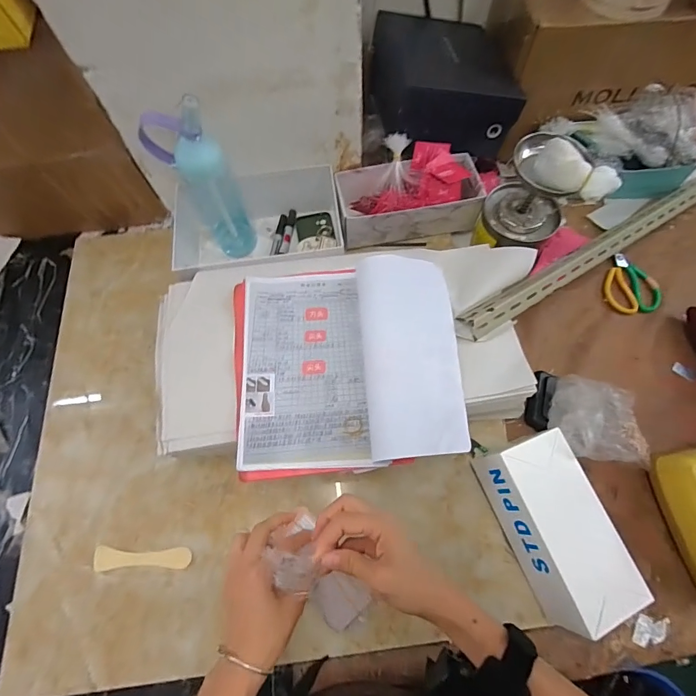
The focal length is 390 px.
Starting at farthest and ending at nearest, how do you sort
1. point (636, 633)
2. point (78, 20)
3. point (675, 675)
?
point (675, 675)
point (636, 633)
point (78, 20)

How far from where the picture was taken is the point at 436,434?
0.538 meters

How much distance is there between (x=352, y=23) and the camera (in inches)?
21.91

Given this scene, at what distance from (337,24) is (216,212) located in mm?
374

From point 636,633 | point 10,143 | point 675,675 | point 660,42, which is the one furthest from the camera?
point 675,675

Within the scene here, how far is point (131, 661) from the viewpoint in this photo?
0.564 m

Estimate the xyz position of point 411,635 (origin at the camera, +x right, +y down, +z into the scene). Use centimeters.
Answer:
(9.1, 40.8, 56.0)

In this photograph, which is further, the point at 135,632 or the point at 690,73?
the point at 690,73

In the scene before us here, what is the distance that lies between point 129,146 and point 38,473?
1.897 ft

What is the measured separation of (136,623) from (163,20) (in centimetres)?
84.7

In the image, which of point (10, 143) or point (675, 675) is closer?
point (10, 143)

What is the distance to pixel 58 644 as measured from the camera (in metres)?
0.571

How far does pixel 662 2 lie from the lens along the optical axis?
0.688m

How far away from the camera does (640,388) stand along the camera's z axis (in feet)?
2.395

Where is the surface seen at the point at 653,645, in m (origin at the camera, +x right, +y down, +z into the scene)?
(0.438, 0.427, 0.566)

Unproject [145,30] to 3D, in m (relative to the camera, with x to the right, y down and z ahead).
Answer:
(-0.273, -0.429, 0.533)

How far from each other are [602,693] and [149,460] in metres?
1.066

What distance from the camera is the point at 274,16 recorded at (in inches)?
21.45

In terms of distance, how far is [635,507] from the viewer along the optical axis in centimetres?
63.8

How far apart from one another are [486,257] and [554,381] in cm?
24.9

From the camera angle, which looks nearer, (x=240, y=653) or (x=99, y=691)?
(x=240, y=653)

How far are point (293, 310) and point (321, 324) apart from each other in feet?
0.168

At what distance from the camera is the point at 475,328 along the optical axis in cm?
60.5
